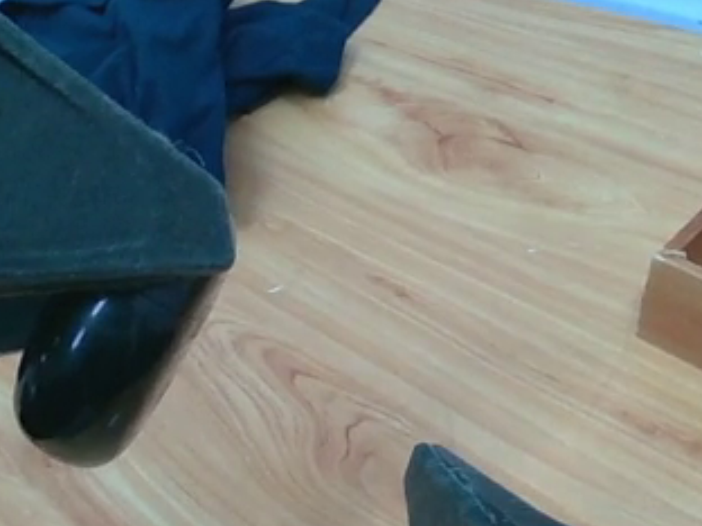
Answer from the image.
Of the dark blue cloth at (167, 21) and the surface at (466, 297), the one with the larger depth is the dark blue cloth at (167, 21).
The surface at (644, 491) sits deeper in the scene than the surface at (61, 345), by 22.5 cm.
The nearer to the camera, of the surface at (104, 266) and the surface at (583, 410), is the surface at (104, 266).
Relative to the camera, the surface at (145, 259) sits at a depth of 11.2 cm.
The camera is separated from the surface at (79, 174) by 11.1 cm.
